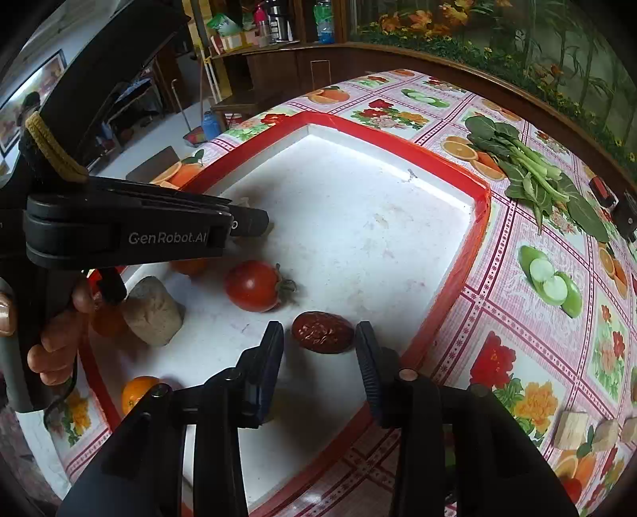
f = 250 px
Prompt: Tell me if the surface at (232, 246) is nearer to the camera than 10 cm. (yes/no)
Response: no

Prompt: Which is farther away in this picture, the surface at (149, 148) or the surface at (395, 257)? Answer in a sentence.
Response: Out of the surface at (149, 148) and the surface at (395, 257), the one further from the camera is the surface at (149, 148).

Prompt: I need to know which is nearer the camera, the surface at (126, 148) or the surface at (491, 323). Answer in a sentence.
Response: Comparing the surface at (126, 148) with the surface at (491, 323), the nearer to the camera is the surface at (491, 323).

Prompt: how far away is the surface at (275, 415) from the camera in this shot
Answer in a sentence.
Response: Seen from the camera, the surface at (275, 415) lies at a depth of 11.1 cm.

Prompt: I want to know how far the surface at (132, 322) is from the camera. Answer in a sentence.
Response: The estimated depth of the surface at (132, 322) from the camera is 11.2 cm.

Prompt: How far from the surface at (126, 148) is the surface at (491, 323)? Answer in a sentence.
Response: The estimated distance from the surface at (126, 148) to the surface at (491, 323) is 359.4 cm.

